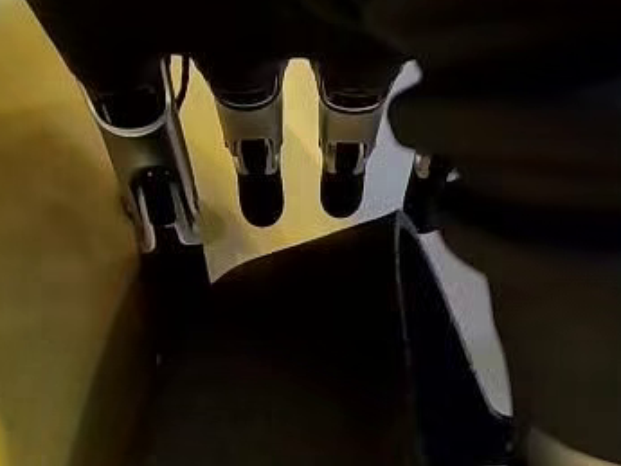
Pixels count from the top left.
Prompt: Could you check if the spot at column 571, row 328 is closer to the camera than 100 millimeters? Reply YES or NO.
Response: YES

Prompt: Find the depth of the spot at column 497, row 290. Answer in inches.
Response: 2.7 inches

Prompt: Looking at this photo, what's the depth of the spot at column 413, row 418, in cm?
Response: 9.1 centimeters

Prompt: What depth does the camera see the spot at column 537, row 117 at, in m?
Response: 0.055 meters

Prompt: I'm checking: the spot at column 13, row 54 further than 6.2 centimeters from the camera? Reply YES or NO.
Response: YES

